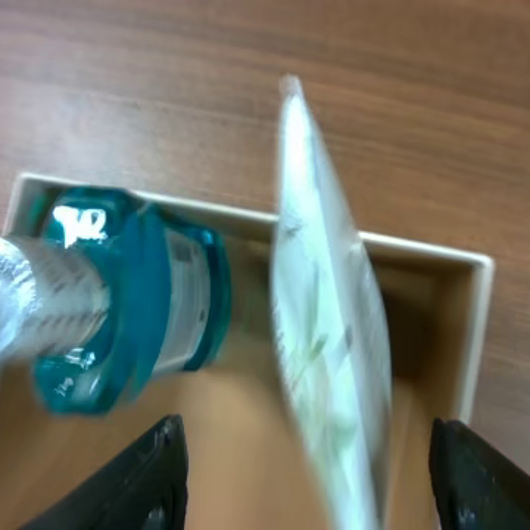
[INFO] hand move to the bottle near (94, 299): left 6.3 cm, up 0.7 cm, forward 4.3 cm
